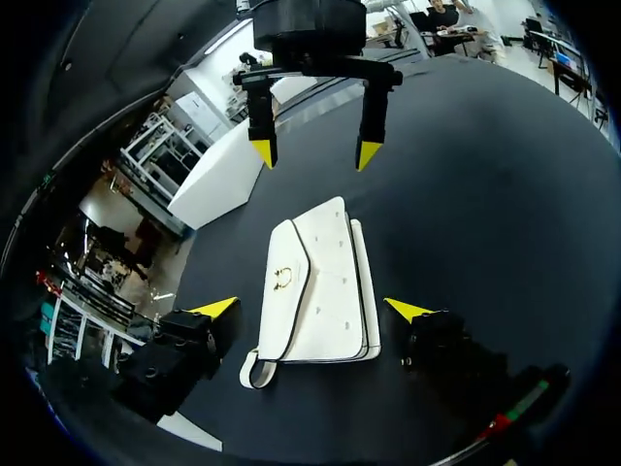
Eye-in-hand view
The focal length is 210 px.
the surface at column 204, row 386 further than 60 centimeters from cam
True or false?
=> False.
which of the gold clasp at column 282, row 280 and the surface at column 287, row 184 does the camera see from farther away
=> The more distant is the surface at column 287, row 184.
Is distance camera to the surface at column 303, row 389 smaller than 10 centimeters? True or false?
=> False.
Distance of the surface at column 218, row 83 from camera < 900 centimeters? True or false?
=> True.
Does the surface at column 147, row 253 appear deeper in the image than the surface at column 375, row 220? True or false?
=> True.
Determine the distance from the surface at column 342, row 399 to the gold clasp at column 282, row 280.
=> 16.7 centimeters
